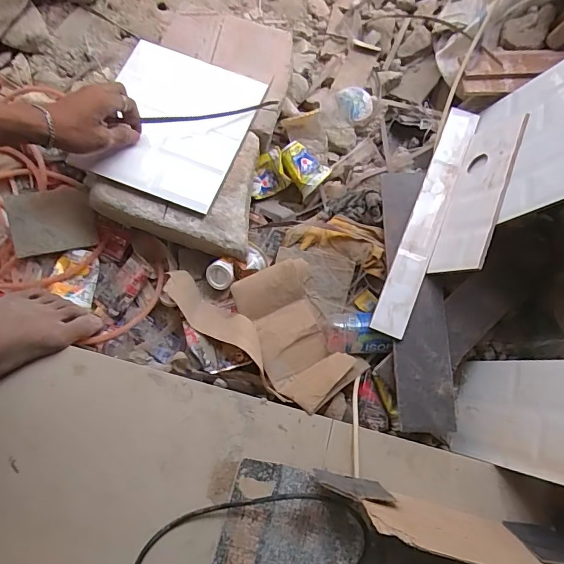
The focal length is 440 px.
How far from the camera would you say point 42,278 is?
27.24 inches

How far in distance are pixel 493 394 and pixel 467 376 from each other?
63 millimetres

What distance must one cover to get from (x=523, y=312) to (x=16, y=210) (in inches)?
31.08

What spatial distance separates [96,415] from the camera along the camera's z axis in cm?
57.1

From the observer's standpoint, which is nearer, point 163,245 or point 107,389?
point 107,389

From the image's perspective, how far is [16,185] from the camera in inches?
28.27

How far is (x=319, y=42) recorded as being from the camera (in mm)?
848

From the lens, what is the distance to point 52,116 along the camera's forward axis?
1.789 ft

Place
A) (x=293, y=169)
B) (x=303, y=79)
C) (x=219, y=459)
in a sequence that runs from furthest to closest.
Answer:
(x=303, y=79)
(x=293, y=169)
(x=219, y=459)

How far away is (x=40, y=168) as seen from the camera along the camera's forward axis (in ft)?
2.320

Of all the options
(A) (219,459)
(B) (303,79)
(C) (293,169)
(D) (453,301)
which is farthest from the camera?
(B) (303,79)

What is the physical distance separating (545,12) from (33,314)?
95.9 cm

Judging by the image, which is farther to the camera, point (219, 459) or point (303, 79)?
point (303, 79)

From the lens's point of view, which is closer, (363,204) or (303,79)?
(363,204)

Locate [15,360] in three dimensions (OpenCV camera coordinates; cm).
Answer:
(-34.4, 10.1, 56.5)

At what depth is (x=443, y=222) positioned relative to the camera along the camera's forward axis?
670 mm

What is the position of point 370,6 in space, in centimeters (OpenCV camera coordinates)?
(18.0, -55.6, 88.5)

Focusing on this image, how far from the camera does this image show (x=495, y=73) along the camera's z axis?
714 millimetres

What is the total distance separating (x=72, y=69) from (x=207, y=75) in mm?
249

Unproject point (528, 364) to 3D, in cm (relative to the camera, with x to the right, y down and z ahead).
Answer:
(32.2, 10.8, 57.2)

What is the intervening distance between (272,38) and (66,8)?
0.365 m

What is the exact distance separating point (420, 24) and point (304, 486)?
837 mm

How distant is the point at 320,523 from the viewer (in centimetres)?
53.5
